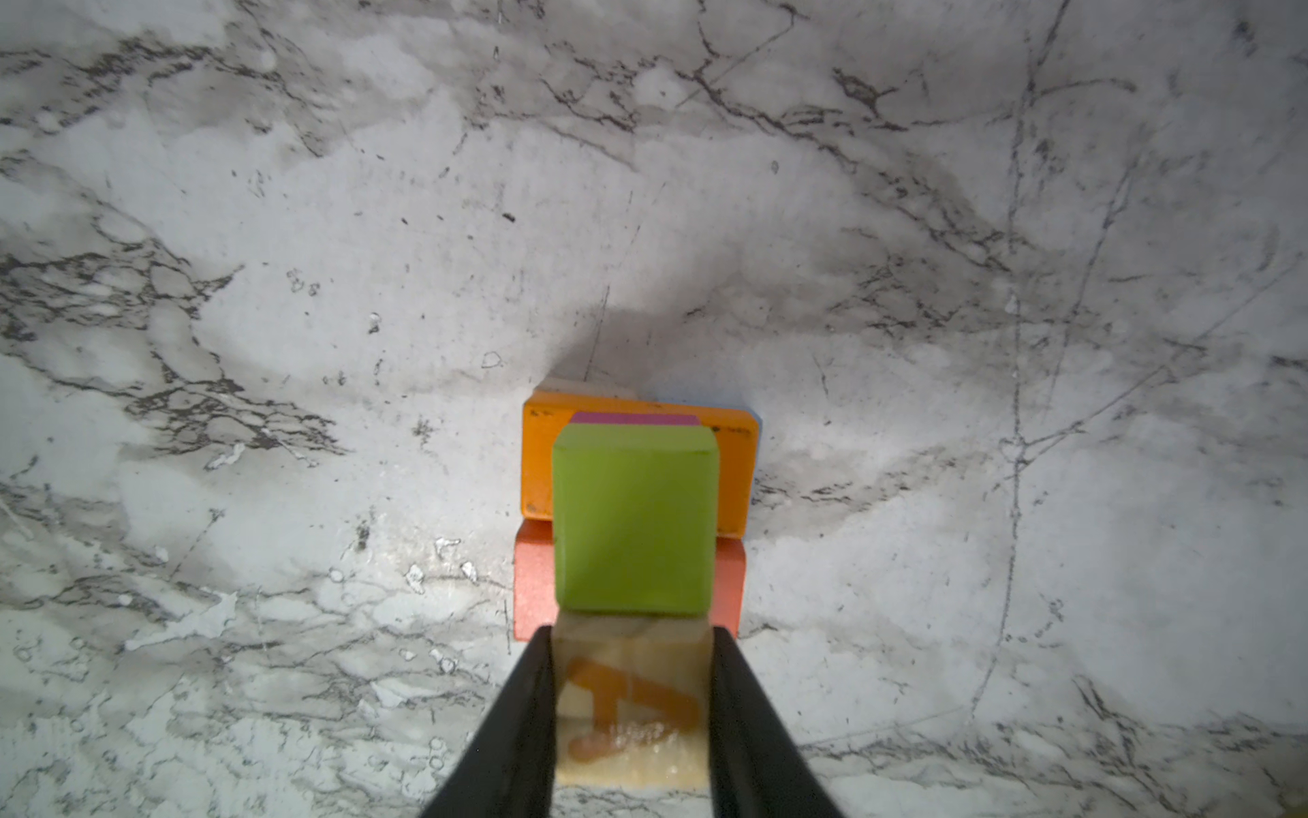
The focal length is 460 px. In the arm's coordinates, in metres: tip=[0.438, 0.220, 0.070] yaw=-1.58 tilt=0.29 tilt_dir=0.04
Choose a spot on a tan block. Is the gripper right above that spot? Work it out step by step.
Tan block: at (633, 666)
Spot straight below the gripper: (630, 655)
Offset right in the image ≈ 0.001 m
Offset up in the image ≈ 0.007 m (as if seen from straight overhead; perspective puts the point's pixel below the landing spot)
Image right, in the arm's axes = (cos(yaw), sin(yaw)) = (cos(-1.58), sin(-1.58)) = (-0.009, -1.000)
Image up, in the arm's axes = (-sin(yaw), cos(yaw)) = (1.000, -0.009)
Move = offset right × image right + offset up × image up = 0.001 × (-0.009, -1.000) + 0.007 × (1.000, -0.009) = (0.007, -0.001) m
Goal = tip + move = (0.438, 0.220) + (0.007, -0.001) = (0.445, 0.219) m
Length of the move = √(0.007² + (-0.001)²) = 0.007 m
Lined up (within 0.02 m)? 0.007 < 0.02, so yes
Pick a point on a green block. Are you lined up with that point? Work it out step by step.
Green block: at (633, 475)
Spot straight below the gripper: (630, 655)
Offset right in the image ≈ 0.002 m
Offset up in the image ≈ 0.039 m
Image right, in the arm's axes = (cos(yaw), sin(yaw)) = (cos(-1.58), sin(-1.58)) = (-0.009, -1.000)
Image up, in the arm's axes = (-sin(yaw), cos(yaw)) = (1.000, -0.009)
Move = offset right × image right + offset up × image up = 0.002 × (-0.009, -1.000) + 0.039 × (1.000, -0.009) = (0.039, -0.002) m
Goal = tip + move = (0.438, 0.220) + (0.039, -0.002) = (0.477, 0.218) m
Length of the move = √(0.039² + (-0.002)²) = 0.039 m
Lined up (within 0.02 m)? 0.039 ≥ 0.02, so no
